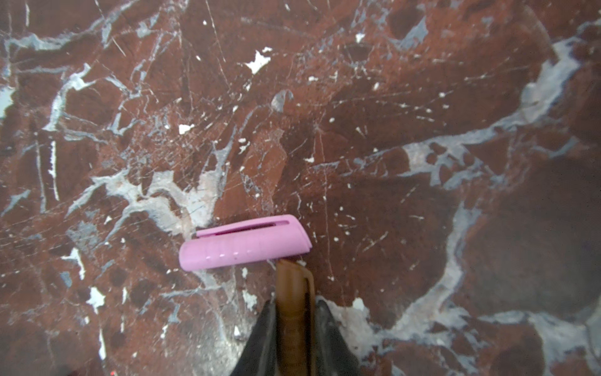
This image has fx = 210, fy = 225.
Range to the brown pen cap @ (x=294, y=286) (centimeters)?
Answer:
About 9.0 centimeters.
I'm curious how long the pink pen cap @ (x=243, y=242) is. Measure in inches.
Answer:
About 2.4 inches.
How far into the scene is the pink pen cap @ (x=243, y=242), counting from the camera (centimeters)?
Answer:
About 9.4 centimeters.
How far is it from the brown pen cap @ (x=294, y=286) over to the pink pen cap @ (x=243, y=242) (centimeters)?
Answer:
About 2.8 centimeters.
